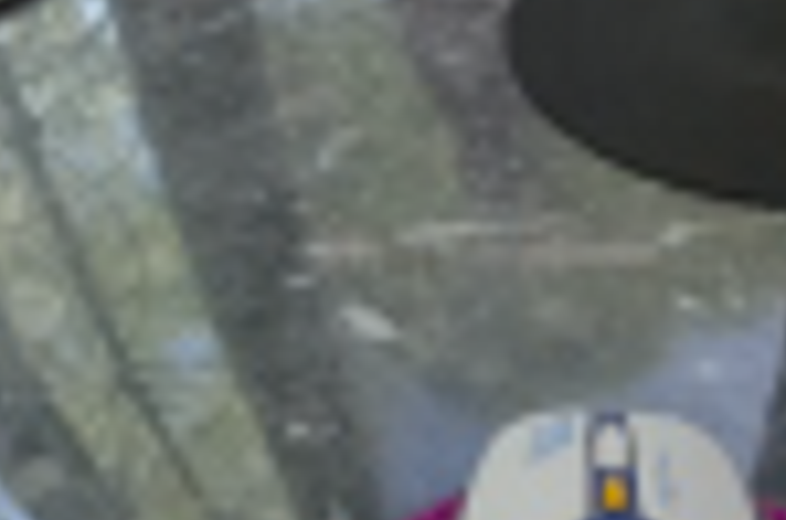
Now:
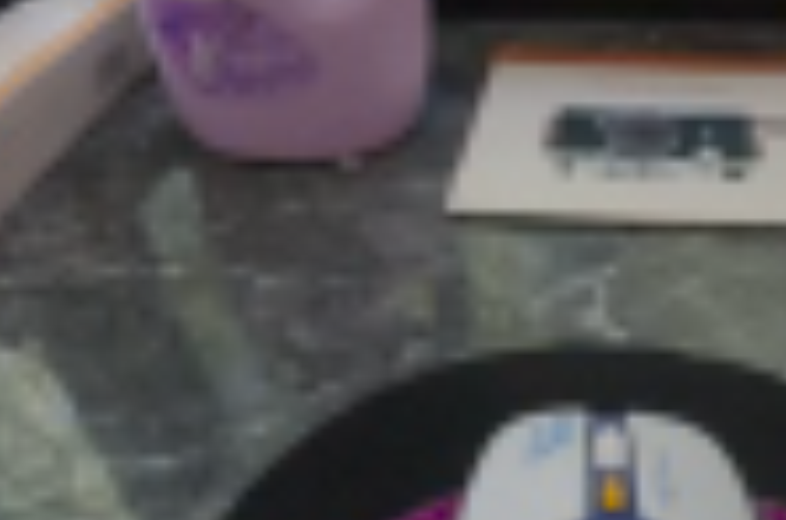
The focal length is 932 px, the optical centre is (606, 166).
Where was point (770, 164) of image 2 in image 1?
out of view
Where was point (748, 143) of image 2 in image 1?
out of view
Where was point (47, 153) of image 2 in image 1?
out of view
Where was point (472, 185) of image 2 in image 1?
out of view
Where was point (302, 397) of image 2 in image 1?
out of view
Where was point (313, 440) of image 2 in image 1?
out of view
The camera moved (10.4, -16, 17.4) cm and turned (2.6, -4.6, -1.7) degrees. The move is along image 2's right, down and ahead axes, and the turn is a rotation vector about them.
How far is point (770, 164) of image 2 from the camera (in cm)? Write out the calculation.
Match in image 1: out of view, so can't triangulate
Depth ≈ 36.0 cm
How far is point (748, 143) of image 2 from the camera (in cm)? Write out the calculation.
Match in image 1: out of view, so can't triangulate
Depth ≈ 37.3 cm
